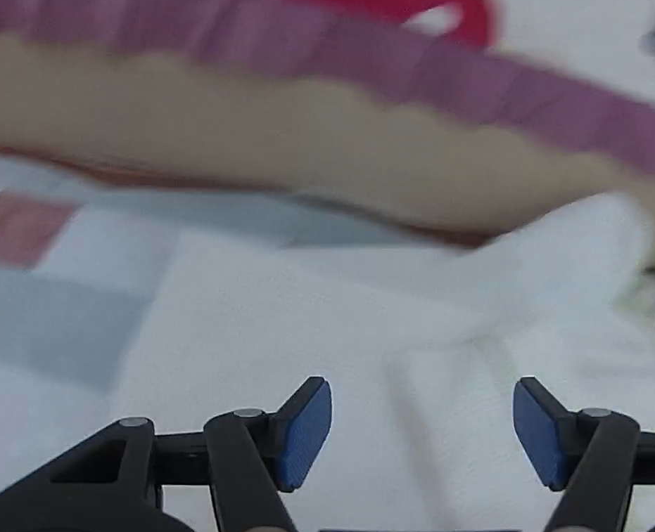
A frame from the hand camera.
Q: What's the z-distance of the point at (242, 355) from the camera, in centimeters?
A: Looks like 25.1 centimeters.
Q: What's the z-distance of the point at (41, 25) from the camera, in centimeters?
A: Looks like 28.1 centimeters.
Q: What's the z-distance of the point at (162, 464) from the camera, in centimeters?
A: Looks like 9.2 centimeters.
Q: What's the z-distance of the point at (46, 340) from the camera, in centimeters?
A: Looks like 23.1 centimeters.
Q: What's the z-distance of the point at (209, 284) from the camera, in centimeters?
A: Looks like 28.3 centimeters.
